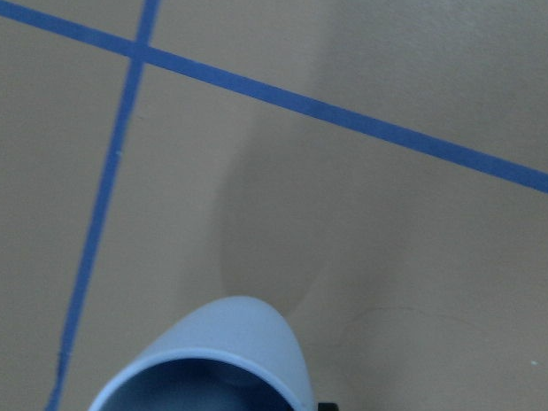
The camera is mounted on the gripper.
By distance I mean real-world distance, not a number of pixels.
Q1. Tell me how far it is between the spot at pixel (102, 81) and the spot at pixel (180, 62).
A1. About 0.054m.

Q2. How far is the spot at pixel (26, 24) from me, looking through this camera?
A2. About 0.270m.

Q3. How far is the spot at pixel (102, 81) from where the picture was taken?
A3. About 0.265m.

Q4. What is the Euclidean distance between the spot at pixel (362, 210) and the spot at pixel (26, 24)?
A4. About 0.251m.

